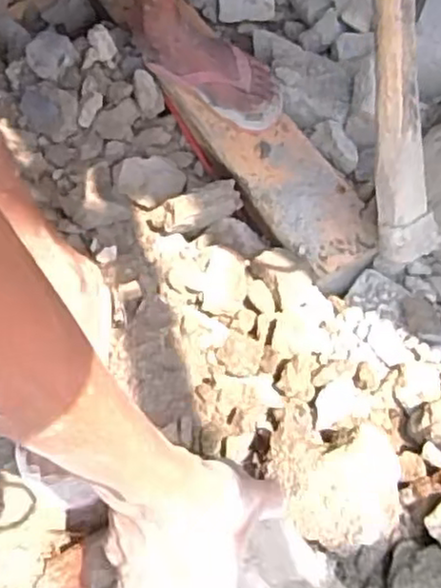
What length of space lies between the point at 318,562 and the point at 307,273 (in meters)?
0.38

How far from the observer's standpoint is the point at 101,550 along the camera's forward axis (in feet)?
1.88

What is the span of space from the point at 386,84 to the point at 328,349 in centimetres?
28.5

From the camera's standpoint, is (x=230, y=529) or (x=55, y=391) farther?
(x=230, y=529)

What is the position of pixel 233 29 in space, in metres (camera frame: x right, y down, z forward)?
(0.023, -0.456, 1.141)

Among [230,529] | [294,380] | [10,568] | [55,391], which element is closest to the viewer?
[55,391]

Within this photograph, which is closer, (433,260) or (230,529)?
(230,529)

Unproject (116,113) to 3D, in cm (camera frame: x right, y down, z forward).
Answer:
(-14.8, -25.7, 95.1)

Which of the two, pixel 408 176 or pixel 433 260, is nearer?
pixel 408 176

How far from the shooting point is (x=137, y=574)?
0.42m

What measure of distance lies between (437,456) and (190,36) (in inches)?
24.10

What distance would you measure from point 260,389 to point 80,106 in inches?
19.41

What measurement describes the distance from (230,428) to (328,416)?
0.388 feet

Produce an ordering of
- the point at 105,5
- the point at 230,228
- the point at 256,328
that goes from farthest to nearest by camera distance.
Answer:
the point at 105,5 > the point at 230,228 > the point at 256,328

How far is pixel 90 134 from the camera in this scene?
95.2cm

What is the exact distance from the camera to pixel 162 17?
87.8cm

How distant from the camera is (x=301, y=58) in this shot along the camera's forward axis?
3.290ft

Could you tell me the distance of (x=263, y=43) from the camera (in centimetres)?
104.0

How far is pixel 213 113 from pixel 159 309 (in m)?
0.33

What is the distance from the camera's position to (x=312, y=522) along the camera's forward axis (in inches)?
21.89

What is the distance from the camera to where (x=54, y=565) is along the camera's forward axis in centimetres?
59.8

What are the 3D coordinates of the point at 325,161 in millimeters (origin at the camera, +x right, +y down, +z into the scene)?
(137, -174, 883)

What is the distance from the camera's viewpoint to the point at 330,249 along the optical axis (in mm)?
823
